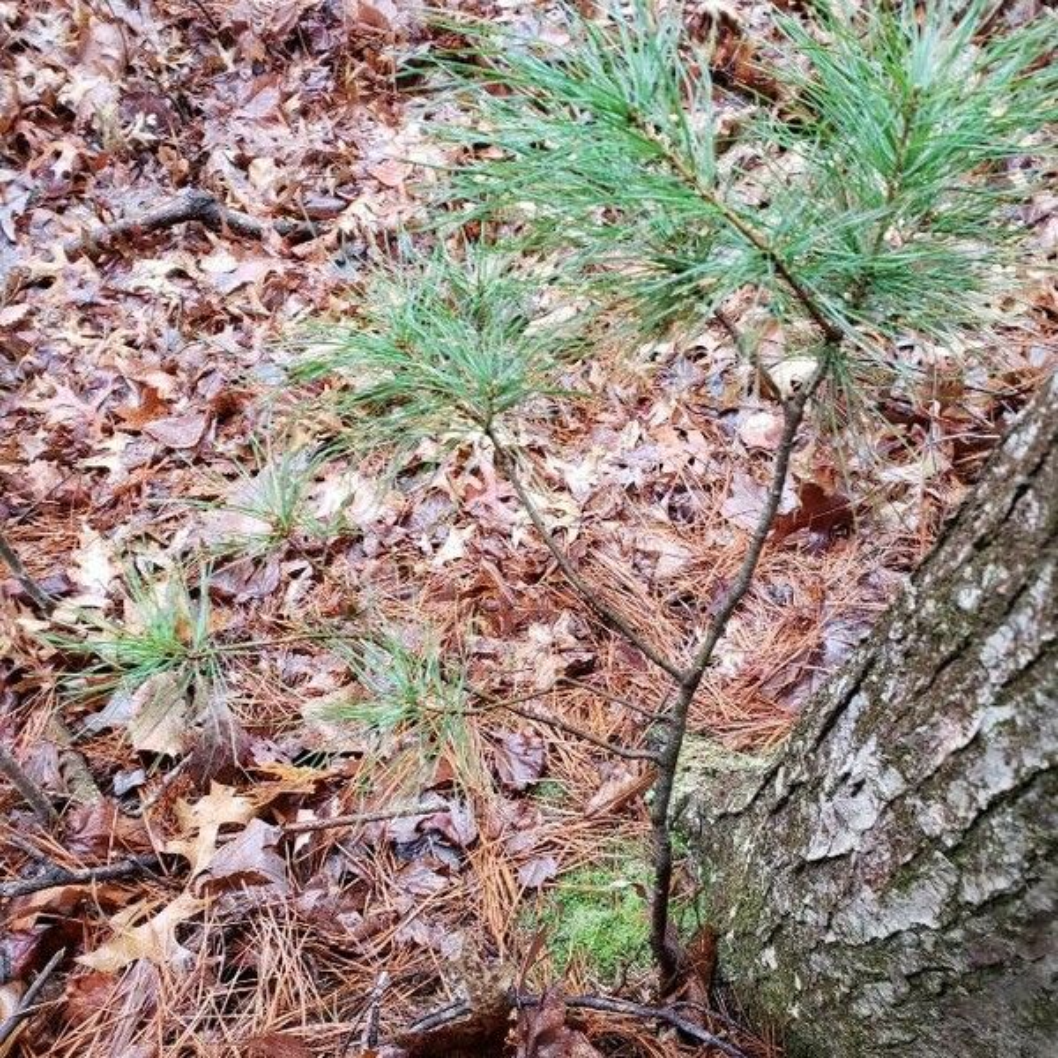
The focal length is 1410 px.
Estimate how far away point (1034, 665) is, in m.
0.71
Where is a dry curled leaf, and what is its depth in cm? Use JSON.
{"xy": [145, 937], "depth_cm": 118.3}
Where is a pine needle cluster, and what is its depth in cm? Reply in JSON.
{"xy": [438, 348], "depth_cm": 89.8}
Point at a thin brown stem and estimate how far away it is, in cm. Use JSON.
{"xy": [704, 660], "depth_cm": 91.4}
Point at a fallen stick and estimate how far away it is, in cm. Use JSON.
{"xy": [184, 214], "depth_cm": 208.5}
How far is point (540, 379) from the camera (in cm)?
91.2
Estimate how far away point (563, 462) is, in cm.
153.6
